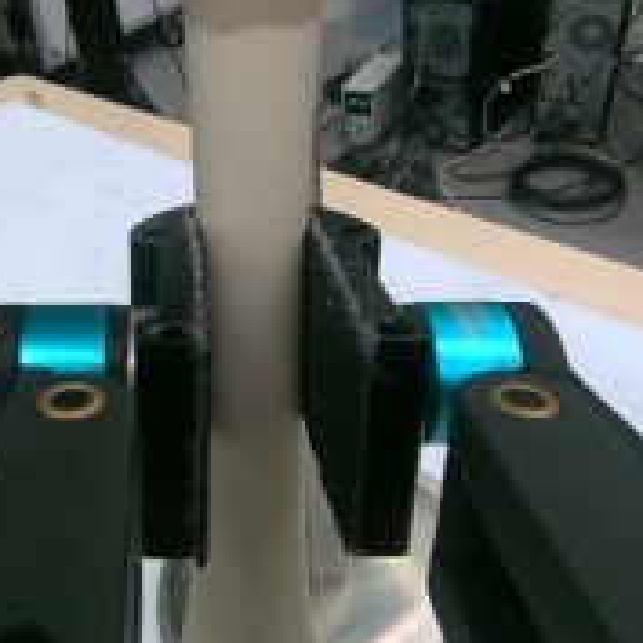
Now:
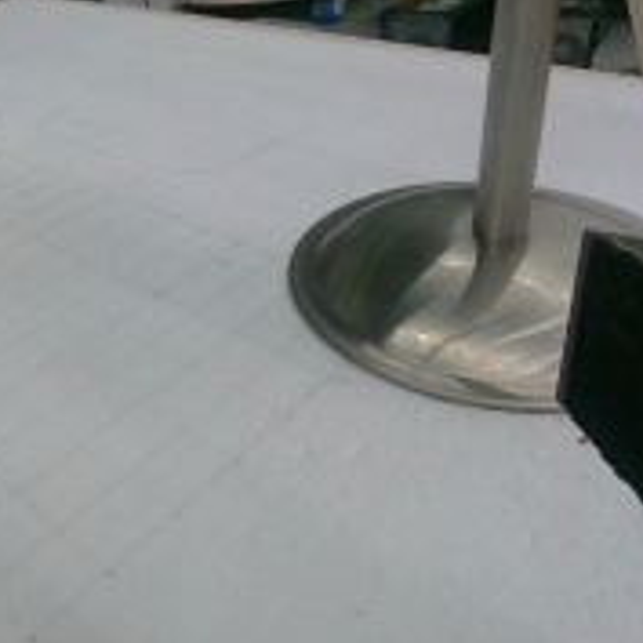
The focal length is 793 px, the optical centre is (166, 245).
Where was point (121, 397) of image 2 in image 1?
out of view
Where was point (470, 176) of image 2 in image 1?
hidden
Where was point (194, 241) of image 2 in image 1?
hidden
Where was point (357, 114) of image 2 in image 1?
hidden
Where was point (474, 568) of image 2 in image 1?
out of view
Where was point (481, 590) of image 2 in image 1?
out of view
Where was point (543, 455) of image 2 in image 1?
out of view
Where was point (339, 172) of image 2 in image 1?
hidden
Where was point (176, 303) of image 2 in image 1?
hidden
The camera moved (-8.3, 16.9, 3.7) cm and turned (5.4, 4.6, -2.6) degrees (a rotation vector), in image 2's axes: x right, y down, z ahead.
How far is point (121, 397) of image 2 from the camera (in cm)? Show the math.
Same point in image 1: out of view, so can't triangulate
Depth by eye ≈ 25.0 cm
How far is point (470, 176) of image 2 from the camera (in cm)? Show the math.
Same point in image 1: hidden, so can't triangulate
Depth by eye ≈ 35.9 cm
